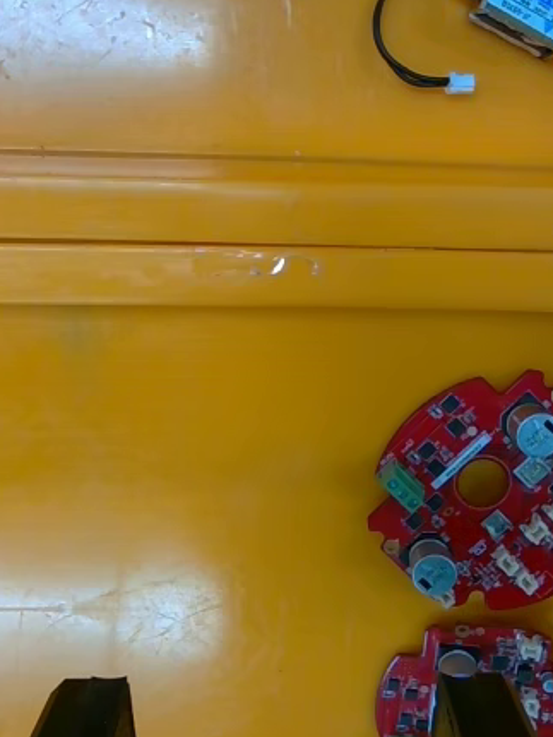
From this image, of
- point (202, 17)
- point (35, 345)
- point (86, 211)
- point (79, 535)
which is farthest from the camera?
point (79, 535)

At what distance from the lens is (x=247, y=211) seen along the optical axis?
0.163 meters

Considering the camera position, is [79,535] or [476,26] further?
[79,535]

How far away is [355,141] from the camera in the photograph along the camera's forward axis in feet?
0.721

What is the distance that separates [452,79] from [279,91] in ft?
0.177

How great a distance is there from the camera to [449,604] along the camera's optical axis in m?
0.258

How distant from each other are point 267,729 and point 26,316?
0.203m

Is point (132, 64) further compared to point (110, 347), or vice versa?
point (110, 347)

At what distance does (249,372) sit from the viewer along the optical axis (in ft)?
0.794

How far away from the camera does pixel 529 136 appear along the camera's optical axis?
0.220 meters

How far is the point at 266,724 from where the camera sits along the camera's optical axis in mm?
291

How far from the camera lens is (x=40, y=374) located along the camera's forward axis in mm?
241

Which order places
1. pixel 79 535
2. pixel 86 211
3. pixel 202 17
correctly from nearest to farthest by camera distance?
pixel 86 211, pixel 202 17, pixel 79 535

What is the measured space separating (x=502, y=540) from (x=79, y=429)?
16.3 centimetres

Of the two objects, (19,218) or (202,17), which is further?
(202,17)

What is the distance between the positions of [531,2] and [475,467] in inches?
6.07

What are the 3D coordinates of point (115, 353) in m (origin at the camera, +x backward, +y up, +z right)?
(-0.239, 0.005, -0.057)

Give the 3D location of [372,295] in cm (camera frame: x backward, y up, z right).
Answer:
(-17.0, 1.8, 2.4)

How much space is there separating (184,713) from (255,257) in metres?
0.217

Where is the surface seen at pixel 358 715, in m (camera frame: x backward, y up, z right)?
(-0.290, -0.152, 0.036)

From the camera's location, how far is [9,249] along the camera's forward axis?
0.164 m

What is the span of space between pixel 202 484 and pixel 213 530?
0.067ft

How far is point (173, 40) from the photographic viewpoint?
0.210 meters
